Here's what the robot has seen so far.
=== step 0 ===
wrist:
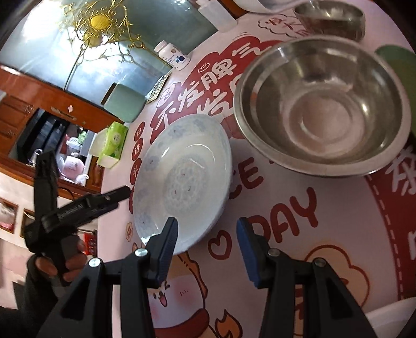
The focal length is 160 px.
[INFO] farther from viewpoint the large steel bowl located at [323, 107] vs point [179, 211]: point [179, 211]
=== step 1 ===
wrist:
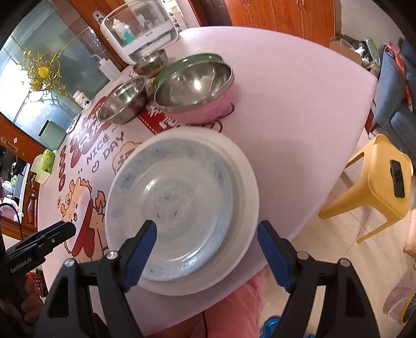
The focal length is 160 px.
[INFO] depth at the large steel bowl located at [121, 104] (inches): 14.4
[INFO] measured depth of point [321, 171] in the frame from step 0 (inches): 2.8
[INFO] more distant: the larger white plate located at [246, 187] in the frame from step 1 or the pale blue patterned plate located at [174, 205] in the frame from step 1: pale blue patterned plate
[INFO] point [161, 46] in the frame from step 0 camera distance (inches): 12.9
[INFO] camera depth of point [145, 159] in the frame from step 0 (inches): 10.0
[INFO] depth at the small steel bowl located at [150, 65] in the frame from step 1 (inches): 14.0
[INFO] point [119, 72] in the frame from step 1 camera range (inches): 22.0
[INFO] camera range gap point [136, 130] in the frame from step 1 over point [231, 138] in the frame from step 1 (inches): 3.3
